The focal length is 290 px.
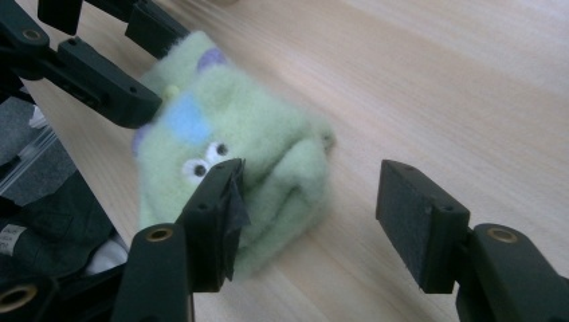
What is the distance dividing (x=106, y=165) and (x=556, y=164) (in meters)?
0.237

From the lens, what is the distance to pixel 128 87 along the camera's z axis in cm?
12.0

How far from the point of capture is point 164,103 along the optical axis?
0.132 meters

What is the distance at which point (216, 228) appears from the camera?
0.066m

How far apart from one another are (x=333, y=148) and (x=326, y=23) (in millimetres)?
85

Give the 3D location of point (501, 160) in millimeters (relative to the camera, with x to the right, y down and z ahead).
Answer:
(95, 0, 127)

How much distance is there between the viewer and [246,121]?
0.318 feet

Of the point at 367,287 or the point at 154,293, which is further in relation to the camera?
the point at 367,287

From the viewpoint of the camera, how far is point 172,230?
64 mm

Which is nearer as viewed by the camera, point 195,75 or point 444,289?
point 444,289

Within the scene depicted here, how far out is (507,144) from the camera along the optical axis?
0.128 m

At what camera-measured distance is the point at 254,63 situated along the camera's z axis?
0.185m

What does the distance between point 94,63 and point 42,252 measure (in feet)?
0.822

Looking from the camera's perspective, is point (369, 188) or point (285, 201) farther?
point (369, 188)

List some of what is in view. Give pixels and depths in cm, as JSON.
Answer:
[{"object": "toy", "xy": [278, 142], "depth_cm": 9.3}]

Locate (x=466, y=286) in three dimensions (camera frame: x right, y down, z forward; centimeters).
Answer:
(4.2, 2.9, 6.6)

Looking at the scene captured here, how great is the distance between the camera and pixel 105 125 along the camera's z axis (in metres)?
0.201

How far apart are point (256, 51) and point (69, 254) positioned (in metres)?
0.254
